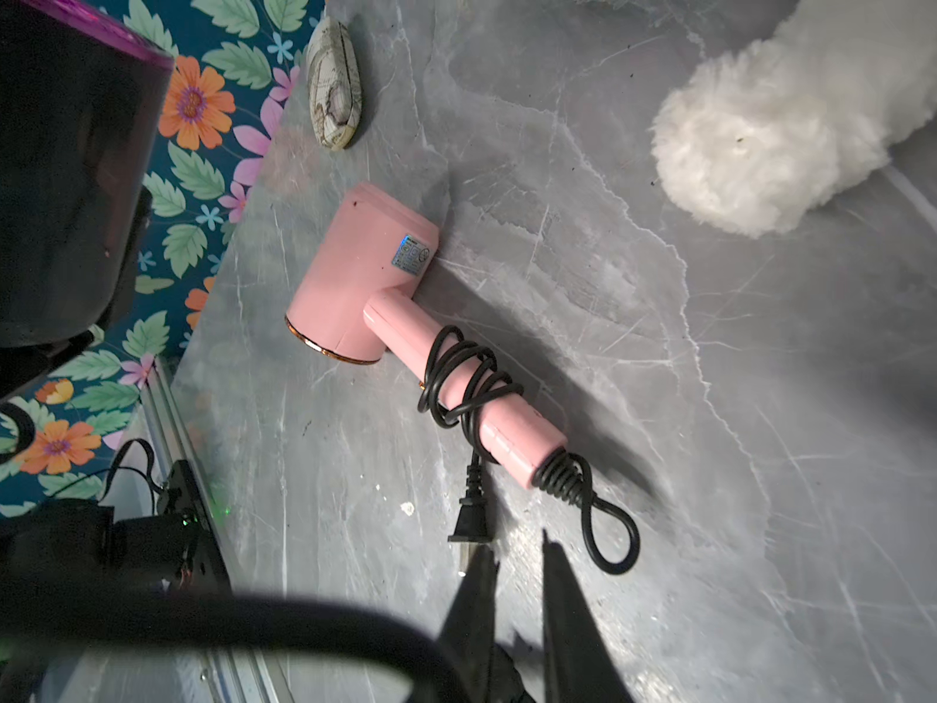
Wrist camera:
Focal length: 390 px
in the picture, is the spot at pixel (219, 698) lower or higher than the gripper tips lower
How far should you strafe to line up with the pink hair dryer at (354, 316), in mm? 110 millimeters to the left
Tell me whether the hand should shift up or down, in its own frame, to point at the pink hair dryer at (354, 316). down
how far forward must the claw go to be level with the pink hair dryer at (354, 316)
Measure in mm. 195 millimeters
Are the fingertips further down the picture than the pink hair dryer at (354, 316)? yes
